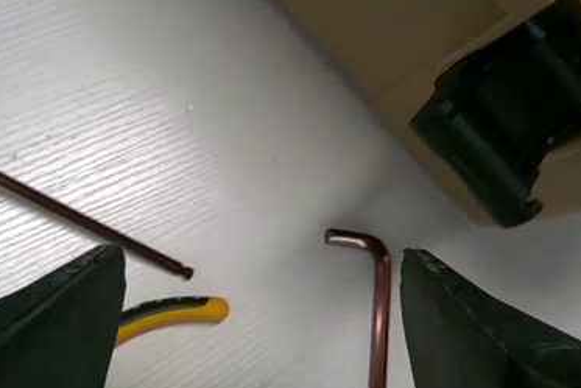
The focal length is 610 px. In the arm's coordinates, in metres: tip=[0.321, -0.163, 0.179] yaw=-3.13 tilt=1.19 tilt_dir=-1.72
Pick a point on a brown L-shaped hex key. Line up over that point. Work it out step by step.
Brown L-shaped hex key: at (340, 237)
Spot straight below the gripper: (154, 311)
Offset right in the picture ≈ 0.101 m
Offset up in the picture ≈ 0.044 m
Picture right, in the arm's axes = (cos(yaw), sin(yaw)) = (cos(-3.13), sin(-3.13)) = (-1.000, -0.012)
Picture up, in the arm's axes = (-sin(yaw), cos(yaw)) = (0.012, -1.000)
Move = offset right × picture right + offset up × picture up = 0.101 × (-1.000, -0.012) + 0.044 × (0.012, -1.000) = (-0.100, -0.045) m
Goal = tip + move = (0.321, -0.163) + (-0.100, -0.045) = (0.221, -0.208) m
Length of the move = √((-0.100)² + (-0.045)²) = 0.110 m
Lined up already (within 0.02 m)? 0.110 ≥ 0.02, so no
